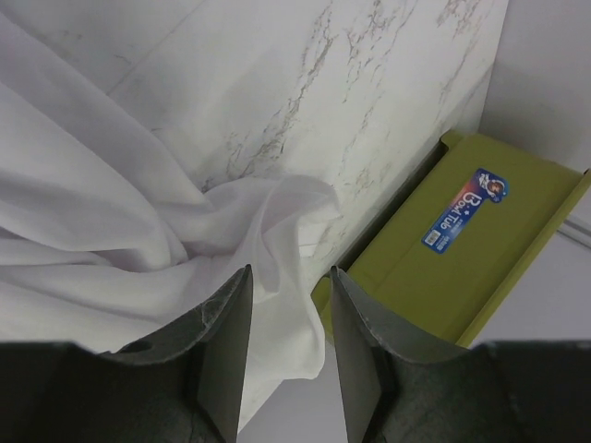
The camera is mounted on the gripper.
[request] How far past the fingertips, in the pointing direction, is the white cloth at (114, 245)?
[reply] 0.008 m
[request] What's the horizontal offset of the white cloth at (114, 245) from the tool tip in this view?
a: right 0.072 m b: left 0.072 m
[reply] b
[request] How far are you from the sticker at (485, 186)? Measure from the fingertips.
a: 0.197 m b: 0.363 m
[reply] b
